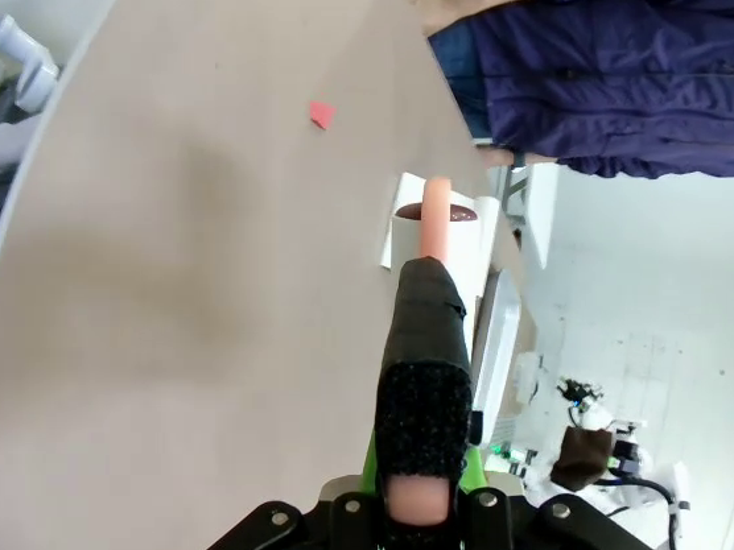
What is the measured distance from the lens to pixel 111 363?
8.23 inches

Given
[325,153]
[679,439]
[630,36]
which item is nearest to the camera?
[325,153]

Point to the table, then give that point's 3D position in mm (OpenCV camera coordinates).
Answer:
(160, 364), at (-111, 47, 238)

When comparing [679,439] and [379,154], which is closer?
[379,154]

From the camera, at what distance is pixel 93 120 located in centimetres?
18.3

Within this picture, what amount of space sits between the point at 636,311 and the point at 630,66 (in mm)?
3951

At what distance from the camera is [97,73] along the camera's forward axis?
0.179 metres

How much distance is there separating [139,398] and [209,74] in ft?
0.586

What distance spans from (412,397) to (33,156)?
0.583 ft

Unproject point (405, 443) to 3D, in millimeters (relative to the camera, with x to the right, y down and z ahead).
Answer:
(8, 34, 93)

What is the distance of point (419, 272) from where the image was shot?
14.6 centimetres

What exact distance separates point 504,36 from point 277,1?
50.2cm

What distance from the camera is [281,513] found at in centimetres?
9.1

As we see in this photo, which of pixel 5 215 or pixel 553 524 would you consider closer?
pixel 553 524

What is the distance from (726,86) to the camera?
0.556 m

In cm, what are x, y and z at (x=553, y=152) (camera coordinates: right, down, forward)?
(33.4, -22.4, 80.0)

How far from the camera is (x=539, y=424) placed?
383.4 centimetres

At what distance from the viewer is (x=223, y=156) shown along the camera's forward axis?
0.862ft
